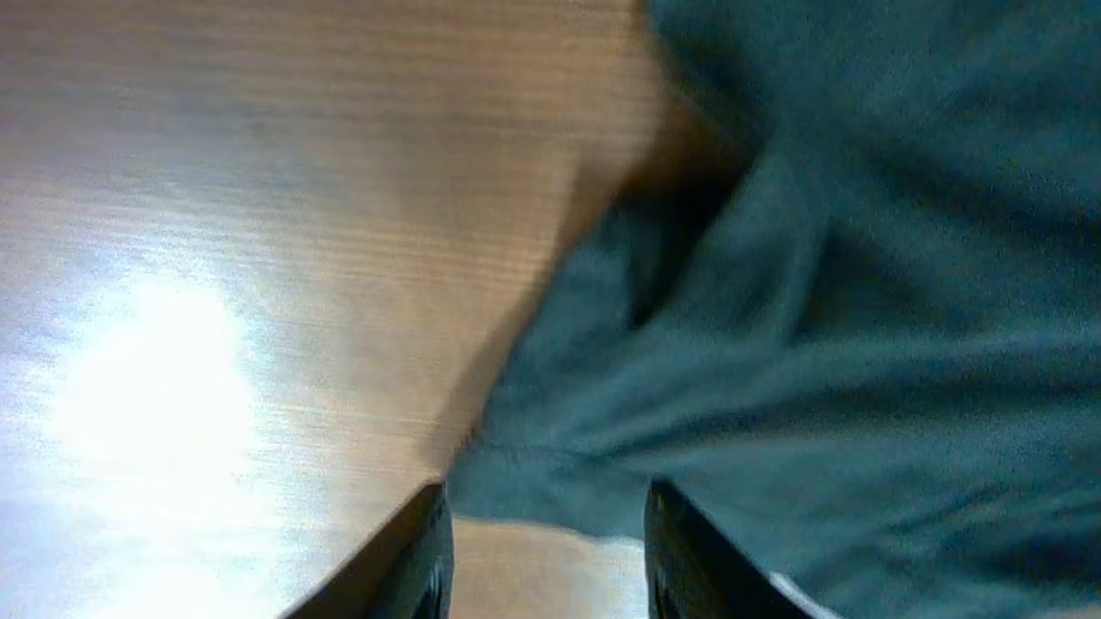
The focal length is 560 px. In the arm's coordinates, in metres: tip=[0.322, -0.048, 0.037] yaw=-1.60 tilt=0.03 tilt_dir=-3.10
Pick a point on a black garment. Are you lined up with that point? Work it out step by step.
Black garment: pixel (809, 346)
Spot straight below the gripper: (548, 364)
Offset right in the picture: about 0.060 m
Offset up in the picture: about 0.008 m
Picture right, in the arm's axes = (cos(yaw), sin(yaw)) = (cos(-1.60), sin(-1.60)) = (-0.029, -1.000)
Picture up, in the arm's axes = (-sin(yaw), cos(yaw)) = (1.000, -0.029)
Move = offset right * picture right + offset up * picture up = 0.060 * (-0.029, -1.000) + 0.008 * (1.000, -0.029) = (0.006, -0.060) m
Target = tip + move = (0.322, -0.048) + (0.006, -0.060) = (0.328, -0.108) m
Length of the move = sqrt(0.006^2 + (-0.060)^2) = 0.060 m
Lined up (within 0.02 m)? 0.060 >= 0.02, so no
